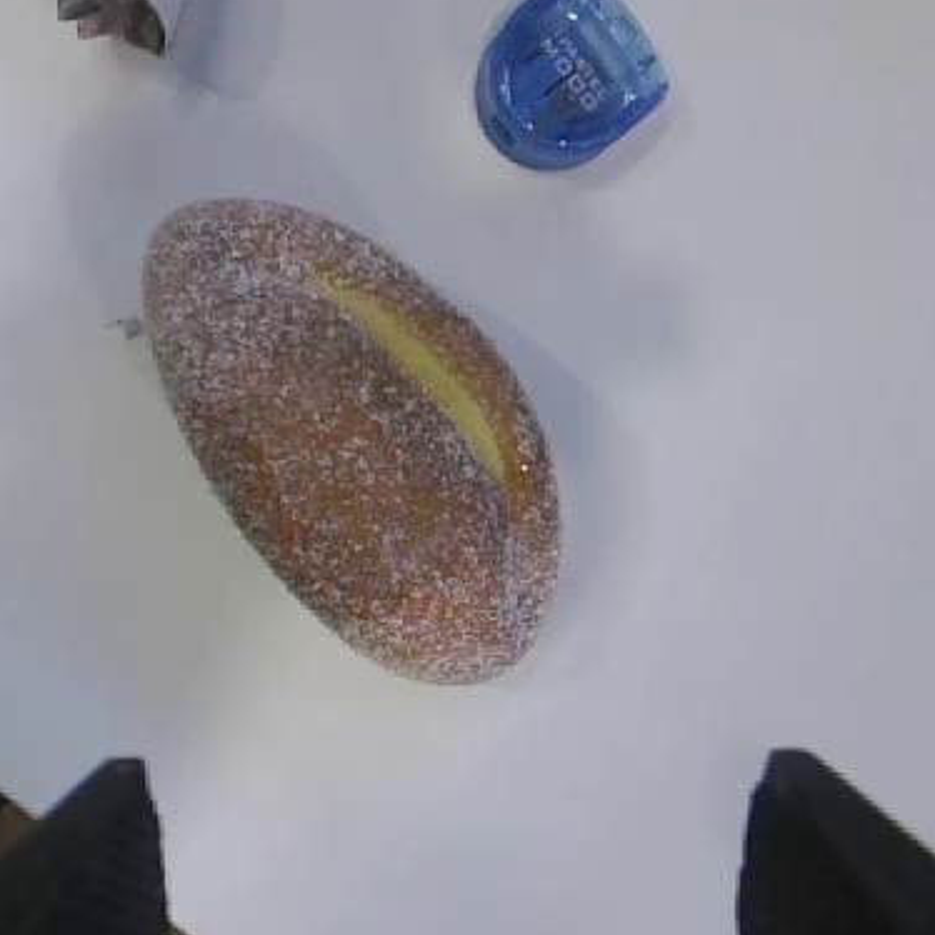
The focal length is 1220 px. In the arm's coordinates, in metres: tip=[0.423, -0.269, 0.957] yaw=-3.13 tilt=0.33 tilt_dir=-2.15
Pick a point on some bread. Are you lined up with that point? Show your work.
Bread: pixel (361, 428)
Where the gripper would land: (328, 576)
Offset right in the image: about 0.006 m
Offset up in the image: about 0.028 m
Image right, in the arm's axes = (cos(yaw), sin(yaw)) = (cos(-3.13), sin(-3.13)) = (-1.000, -0.012)
Image up, in the arm's axes = (-sin(yaw), cos(yaw)) = (0.012, -1.000)
Move = offset right * image right + offset up * image up = 0.006 * (-1.000, -0.012) + 0.028 * (0.012, -1.000) = (-0.006, -0.028) m
Target = tip + move = (0.423, -0.269) + (-0.006, -0.028) = (0.417, -0.297) m
Length of the move = sqrt((-0.006)^2 + (-0.028)^2) = 0.029 m
Lined up (within 0.02 m)? 0.029 >= 0.02, so no
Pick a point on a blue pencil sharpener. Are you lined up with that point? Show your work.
Blue pencil sharpener: pixel (571, 68)
Where the gripper would land: (328, 576)
Offset right in the image: about 0.061 m
Offset up in the image: about 0.103 m
Image right, in the arm's axes = (cos(yaw), sin(yaw)) = (cos(-3.13), sin(-3.13)) = (-1.000, -0.012)
Image up, in the arm's axes = (-sin(yaw), cos(yaw)) = (0.012, -1.000)
Move = offset right * image right + offset up * image up = 0.061 * (-1.000, -0.012) + 0.103 * (0.012, -1.000) = (-0.060, -0.104) m
Target = tip + move = (0.423, -0.269) + (-0.060, -0.104) = (0.363, -0.373) m
Length of the move = sqrt((-0.060)^2 + (-0.104)^2) = 0.120 m
Lined up (within 0.02 m)? 0.120 >= 0.02, so no
